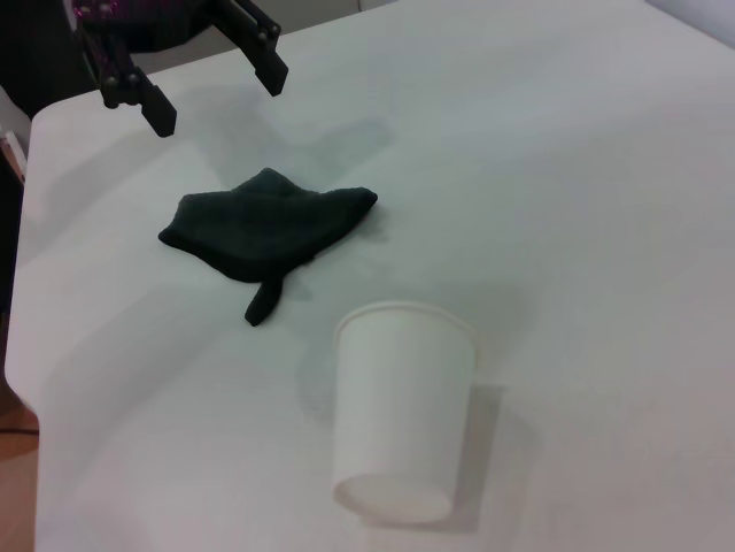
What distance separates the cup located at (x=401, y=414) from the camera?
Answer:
11.9 inches
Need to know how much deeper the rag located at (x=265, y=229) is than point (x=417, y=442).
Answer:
7.7 inches
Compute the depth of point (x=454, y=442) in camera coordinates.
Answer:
12.3 inches
